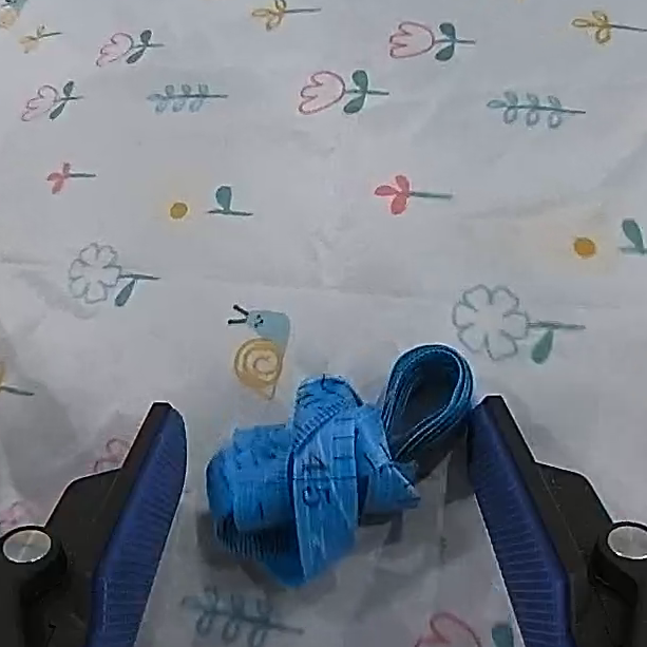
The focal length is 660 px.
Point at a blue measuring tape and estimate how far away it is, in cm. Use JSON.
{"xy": [289, 493], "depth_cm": 10.4}
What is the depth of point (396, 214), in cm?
14.8
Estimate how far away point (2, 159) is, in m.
0.19
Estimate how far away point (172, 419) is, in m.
0.12
